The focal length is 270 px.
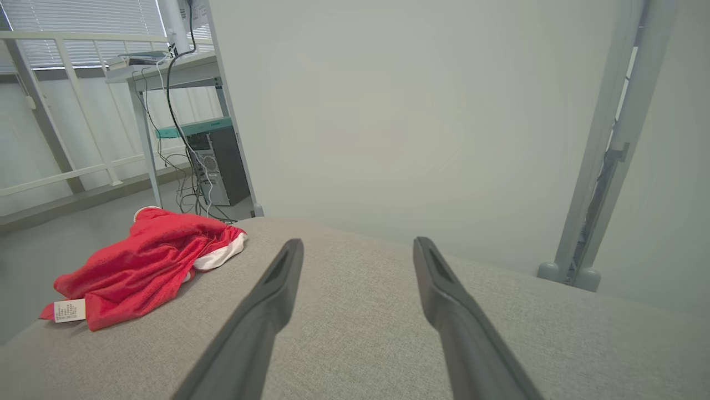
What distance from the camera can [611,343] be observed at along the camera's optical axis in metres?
0.263

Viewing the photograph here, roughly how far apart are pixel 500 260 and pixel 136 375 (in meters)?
0.675

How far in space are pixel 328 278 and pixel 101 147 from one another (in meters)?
2.351

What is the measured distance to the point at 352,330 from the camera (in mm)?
292

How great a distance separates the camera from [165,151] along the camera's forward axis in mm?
2064

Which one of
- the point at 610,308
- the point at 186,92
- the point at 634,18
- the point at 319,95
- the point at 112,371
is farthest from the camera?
the point at 186,92

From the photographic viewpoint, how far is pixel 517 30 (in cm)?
47.6

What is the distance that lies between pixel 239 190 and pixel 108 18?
154.6 cm

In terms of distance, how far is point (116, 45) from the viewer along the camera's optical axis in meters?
1.857

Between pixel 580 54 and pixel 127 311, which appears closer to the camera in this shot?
pixel 127 311

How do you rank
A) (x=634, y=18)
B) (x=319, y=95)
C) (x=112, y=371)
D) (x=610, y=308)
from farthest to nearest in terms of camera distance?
(x=319, y=95)
(x=634, y=18)
(x=610, y=308)
(x=112, y=371)

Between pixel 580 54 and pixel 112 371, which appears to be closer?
pixel 112 371

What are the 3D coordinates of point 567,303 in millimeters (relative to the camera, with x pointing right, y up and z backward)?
(256, -122, -323)

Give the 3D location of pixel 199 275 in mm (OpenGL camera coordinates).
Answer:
(-233, -113, -414)

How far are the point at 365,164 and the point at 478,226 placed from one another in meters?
0.319

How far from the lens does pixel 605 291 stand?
553 millimetres

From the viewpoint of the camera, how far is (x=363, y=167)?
0.747 meters

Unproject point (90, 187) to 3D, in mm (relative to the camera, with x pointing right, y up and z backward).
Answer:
(-1869, 97, -1892)

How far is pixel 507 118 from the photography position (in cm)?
53.3

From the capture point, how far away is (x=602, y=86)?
443mm

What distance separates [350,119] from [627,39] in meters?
0.539

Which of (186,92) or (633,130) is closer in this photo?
(633,130)

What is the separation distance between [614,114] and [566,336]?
40.7cm
